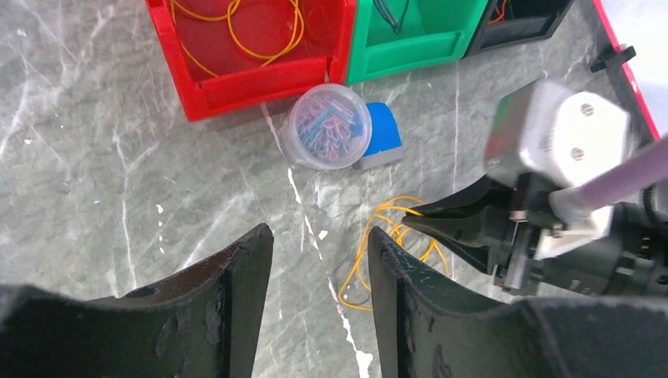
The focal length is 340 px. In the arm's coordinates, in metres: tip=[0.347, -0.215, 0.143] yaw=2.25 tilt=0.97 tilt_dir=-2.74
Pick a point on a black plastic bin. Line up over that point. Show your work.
Black plastic bin: pixel (534, 16)
Where the gripper would land: (263, 216)
Error right in the image ≈ 0.259 m
Error up in the image ≈ 0.201 m
Image right, in the arm's axes = (cos(yaw), sin(yaw)) = (cos(2.25), sin(2.25)) = (-0.628, 0.778)
Image up, in the arm's axes = (-sin(yaw), cos(yaw)) = (-0.778, -0.628)
Move = error right × image right + error up × image up = 0.259 × (-0.628, 0.778) + 0.201 × (-0.778, -0.628) = (-0.319, 0.075) m
New position = tip + move = (0.347, -0.215) + (-0.319, 0.075) = (0.028, -0.140) m
Distance to move = √((-0.319)² + 0.075²) = 0.328 m
Already lined up (within 0.02 m)? 0.328 ≥ 0.02, so no
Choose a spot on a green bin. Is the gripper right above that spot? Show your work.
Green bin: pixel (432, 39)
Where the gripper would land: (263, 216)
Error right in the image ≈ 0.125 m
Error up in the image ≈ 0.146 m
Image right, in the arm's axes = (cos(yaw), sin(yaw)) = (cos(2.25), sin(2.25)) = (-0.628, 0.778)
Image up, in the arm's axes = (-sin(yaw), cos(yaw)) = (-0.778, -0.628)
Move = error right × image right + error up × image up = 0.125 × (-0.628, 0.778) + 0.146 × (-0.778, -0.628) = (-0.192, 0.006) m
New position = tip + move = (0.347, -0.215) + (-0.192, 0.006) = (0.155, -0.209) m
Distance to move = √((-0.192)² + 0.006²) = 0.192 m
Lined up (within 0.02 m)? 0.192 ≥ 0.02, so no
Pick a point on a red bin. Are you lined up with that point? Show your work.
Red bin: pixel (246, 84)
Where the gripper would land: (263, 216)
Error right in the image ≈ -0.021 m
Error up in the image ≈ 0.092 m
Image right, in the arm's axes = (cos(yaw), sin(yaw)) = (cos(2.25), sin(2.25)) = (-0.628, 0.778)
Image up, in the arm's axes = (-sin(yaw), cos(yaw)) = (-0.778, -0.628)
Move = error right × image right + error up × image up = -0.021 × (-0.628, 0.778) + 0.092 × (-0.778, -0.628) = (-0.058, -0.074) m
New position = tip + move = (0.347, -0.215) + (-0.058, -0.074) = (0.289, -0.289) m
Distance to move = √((-0.058)² + (-0.074)²) = 0.094 m
Lined up (within 0.02 m)? 0.094 ≥ 0.02, so no
